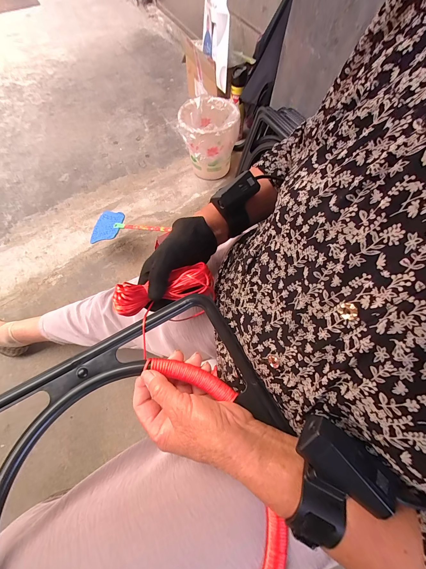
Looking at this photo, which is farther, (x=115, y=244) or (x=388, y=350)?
(x=115, y=244)

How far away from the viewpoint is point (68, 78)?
135.2 cm

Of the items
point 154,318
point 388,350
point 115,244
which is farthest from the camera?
point 115,244

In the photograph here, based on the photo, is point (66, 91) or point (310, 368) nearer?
point (310, 368)

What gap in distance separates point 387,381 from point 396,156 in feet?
0.455

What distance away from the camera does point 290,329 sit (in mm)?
215

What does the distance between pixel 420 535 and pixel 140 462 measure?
0.276 metres

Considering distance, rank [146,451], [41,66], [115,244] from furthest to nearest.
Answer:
1. [41,66]
2. [115,244]
3. [146,451]

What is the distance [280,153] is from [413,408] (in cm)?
35.0

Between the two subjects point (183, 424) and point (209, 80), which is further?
point (209, 80)

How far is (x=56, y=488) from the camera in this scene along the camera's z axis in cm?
65.2

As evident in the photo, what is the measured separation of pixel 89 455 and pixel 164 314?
0.667 metres

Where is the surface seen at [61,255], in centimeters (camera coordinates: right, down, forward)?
(-59.2, -11.4, 95.5)

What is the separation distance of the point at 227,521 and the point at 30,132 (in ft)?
5.587

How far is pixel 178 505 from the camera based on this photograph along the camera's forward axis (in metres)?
0.237

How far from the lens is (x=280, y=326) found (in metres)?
0.228

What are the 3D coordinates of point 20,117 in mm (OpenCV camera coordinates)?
(-970, -840, 1231)

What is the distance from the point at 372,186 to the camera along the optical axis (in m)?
0.163

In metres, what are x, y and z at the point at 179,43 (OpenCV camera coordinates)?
(-0.172, -1.233, 1.257)

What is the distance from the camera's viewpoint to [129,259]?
36.66 inches

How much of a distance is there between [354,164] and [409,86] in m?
0.051

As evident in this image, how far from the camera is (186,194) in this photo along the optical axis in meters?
1.042

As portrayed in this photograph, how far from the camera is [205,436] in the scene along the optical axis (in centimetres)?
21.3
